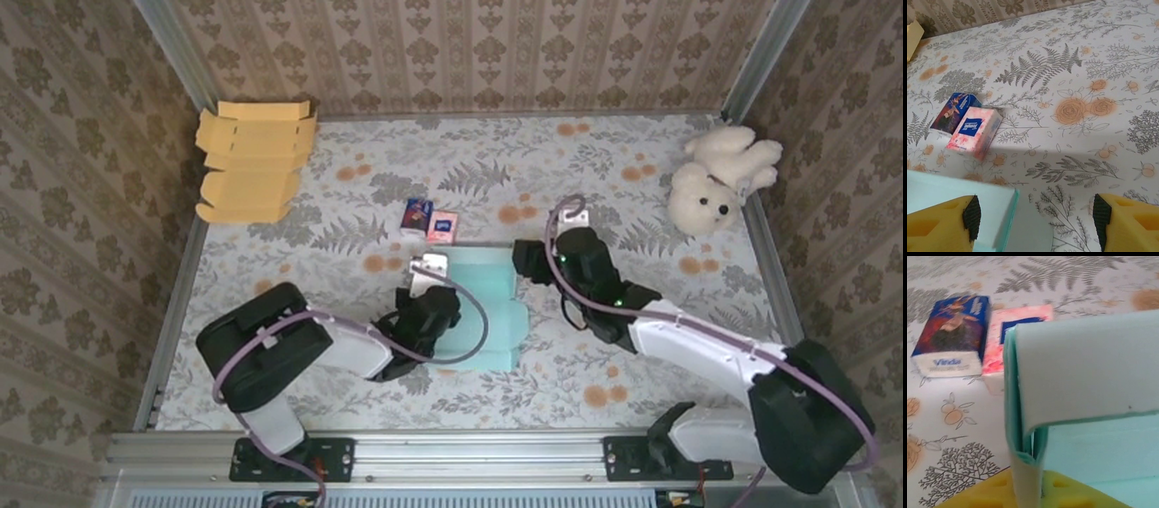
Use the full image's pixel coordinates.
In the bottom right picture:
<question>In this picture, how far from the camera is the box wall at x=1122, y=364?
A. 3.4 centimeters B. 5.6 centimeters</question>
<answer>B</answer>
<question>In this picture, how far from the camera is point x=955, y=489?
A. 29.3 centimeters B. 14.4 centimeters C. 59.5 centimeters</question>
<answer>B</answer>
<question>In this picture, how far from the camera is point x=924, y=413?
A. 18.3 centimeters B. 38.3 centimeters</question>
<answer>A</answer>
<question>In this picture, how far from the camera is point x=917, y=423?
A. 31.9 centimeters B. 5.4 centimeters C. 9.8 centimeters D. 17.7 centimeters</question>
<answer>D</answer>
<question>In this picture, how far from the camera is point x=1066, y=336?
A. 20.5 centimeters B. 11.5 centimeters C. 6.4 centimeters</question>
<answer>C</answer>
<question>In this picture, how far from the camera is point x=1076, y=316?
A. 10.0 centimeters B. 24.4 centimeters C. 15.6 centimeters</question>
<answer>B</answer>
